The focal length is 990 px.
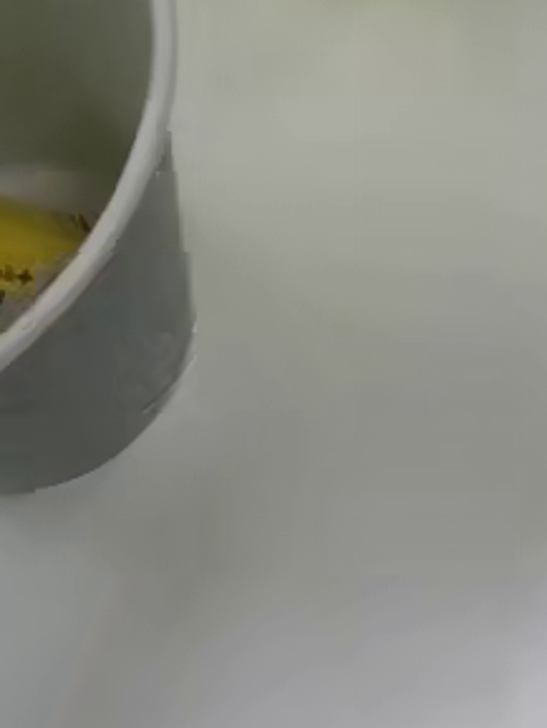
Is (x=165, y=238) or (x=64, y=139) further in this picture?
(x=64, y=139)

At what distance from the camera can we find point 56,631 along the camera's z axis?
0.432 metres

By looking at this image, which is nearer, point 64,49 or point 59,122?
point 64,49

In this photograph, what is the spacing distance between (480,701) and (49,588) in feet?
0.608

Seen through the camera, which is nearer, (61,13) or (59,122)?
(61,13)

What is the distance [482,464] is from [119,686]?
0.178 m

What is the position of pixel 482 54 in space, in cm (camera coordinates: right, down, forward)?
(10.7, -15.8, 48.8)

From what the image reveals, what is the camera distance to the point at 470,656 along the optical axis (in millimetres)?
419

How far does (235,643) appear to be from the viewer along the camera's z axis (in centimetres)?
42.6

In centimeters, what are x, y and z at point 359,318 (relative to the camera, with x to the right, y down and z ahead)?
(4.0, -2.2, 45.7)

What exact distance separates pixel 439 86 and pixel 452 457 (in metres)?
0.186

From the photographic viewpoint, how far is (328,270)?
0.464 m

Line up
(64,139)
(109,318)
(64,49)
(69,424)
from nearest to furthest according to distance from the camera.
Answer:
(109,318) → (69,424) → (64,49) → (64,139)

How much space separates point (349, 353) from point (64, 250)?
0.447ft

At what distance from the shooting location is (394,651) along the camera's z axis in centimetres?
42.2

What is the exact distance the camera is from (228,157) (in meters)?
0.481

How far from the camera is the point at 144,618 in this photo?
0.431 meters

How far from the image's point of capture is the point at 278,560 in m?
0.433

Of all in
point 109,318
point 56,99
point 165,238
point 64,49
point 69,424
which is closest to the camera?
point 109,318

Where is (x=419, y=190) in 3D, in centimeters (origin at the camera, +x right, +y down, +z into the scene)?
(7.1, -8.4, 47.1)

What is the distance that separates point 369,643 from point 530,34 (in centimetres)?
30.7

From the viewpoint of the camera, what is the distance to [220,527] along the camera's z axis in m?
0.438

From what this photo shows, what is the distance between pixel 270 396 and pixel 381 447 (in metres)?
0.054
